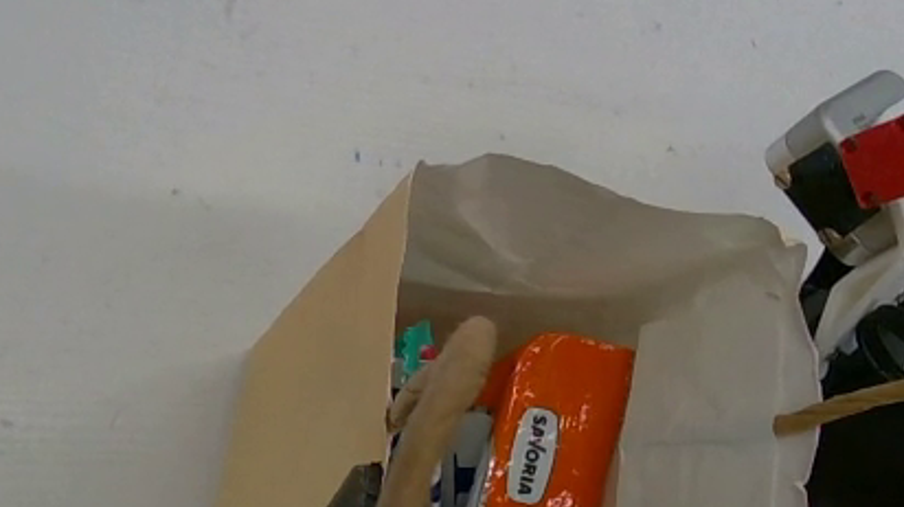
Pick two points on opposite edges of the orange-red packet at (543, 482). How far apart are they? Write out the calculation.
Real span ≈ 2.8 cm
Endpoints: (488, 469), (604, 497)
Span in the image = sqrt((604 - 488)^2 + (497 - 469)^2) = 119 px
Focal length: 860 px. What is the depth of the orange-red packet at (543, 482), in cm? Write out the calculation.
Distance from the camera = focal length * real span / span in the image = 860 * 2.8 / 119 = 20.2 cm
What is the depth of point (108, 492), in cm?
30.9
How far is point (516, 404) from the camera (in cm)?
20.2
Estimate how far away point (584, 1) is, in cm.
42.6
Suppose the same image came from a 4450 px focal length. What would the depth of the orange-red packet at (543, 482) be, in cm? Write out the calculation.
Distance from the camera = focal length * real span / span in the image = 4450 * 2.8 / 119 = 104.7 cm
